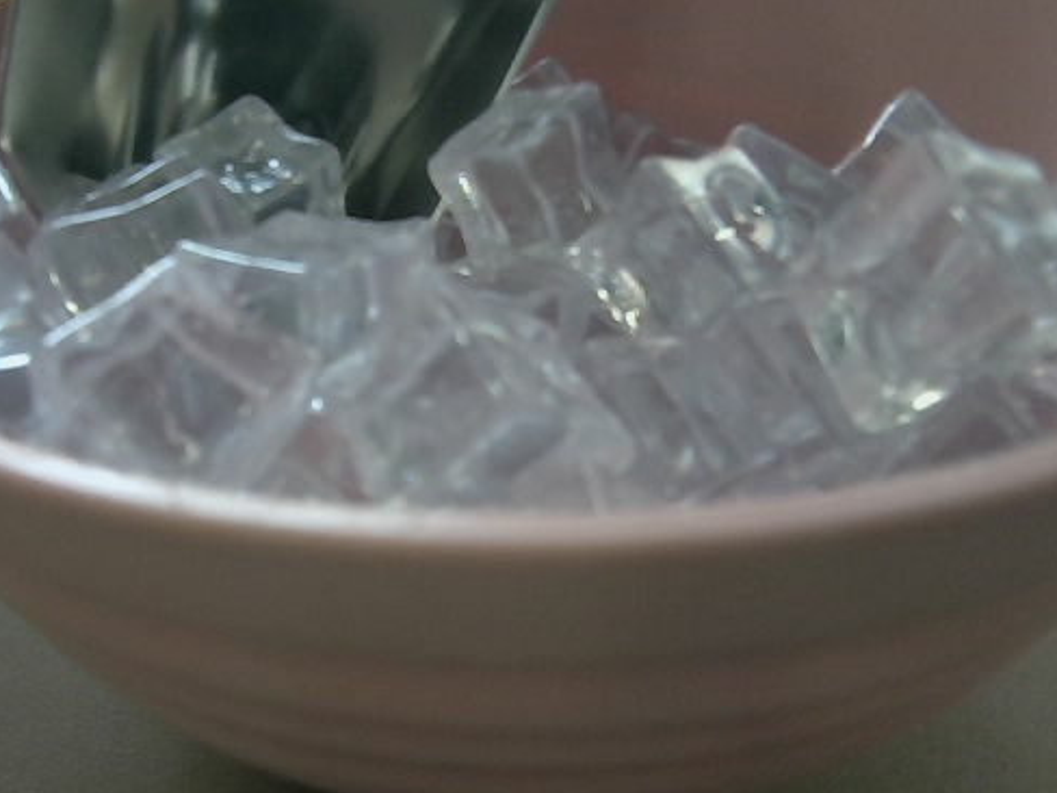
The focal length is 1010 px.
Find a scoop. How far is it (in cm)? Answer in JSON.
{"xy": [377, 11], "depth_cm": 17.3}
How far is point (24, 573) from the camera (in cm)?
9.7
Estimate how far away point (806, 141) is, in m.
0.218
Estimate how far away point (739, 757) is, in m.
0.104
